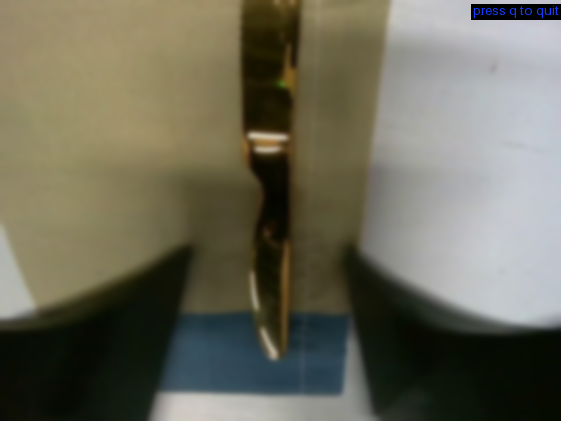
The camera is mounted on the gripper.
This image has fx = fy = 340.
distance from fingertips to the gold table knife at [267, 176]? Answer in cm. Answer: About 3.6 centimeters.
